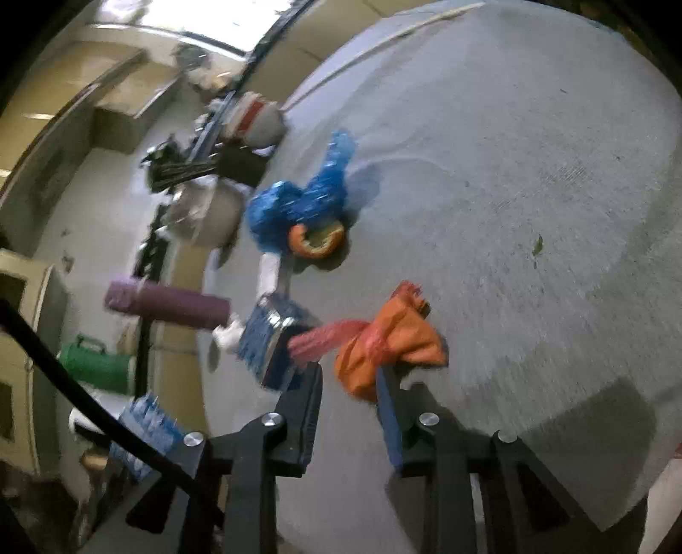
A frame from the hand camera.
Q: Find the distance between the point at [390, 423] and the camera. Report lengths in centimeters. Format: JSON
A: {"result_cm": 9}
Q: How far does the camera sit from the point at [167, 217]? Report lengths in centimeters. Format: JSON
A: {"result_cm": 44}
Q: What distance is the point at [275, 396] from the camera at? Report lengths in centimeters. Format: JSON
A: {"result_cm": 25}
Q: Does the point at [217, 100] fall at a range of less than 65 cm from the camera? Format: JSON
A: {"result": false}
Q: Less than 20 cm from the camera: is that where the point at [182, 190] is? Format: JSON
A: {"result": false}
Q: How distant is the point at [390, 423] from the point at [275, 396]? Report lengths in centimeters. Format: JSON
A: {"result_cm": 20}
